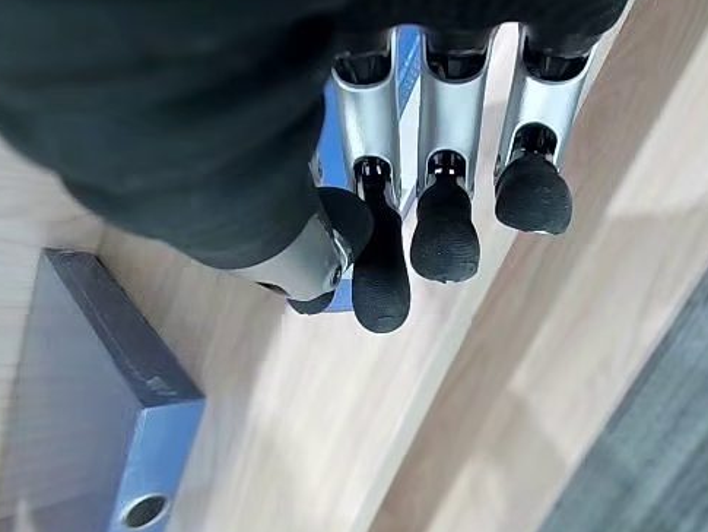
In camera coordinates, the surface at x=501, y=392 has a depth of 22.4 inches.
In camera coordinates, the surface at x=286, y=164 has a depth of 2.6 inches.
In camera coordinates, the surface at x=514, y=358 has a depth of 22.1 inches.
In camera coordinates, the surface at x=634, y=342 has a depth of 18.9 inches.
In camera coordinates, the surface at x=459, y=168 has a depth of 5.2 inches.
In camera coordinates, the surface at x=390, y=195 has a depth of 5.2 inches.
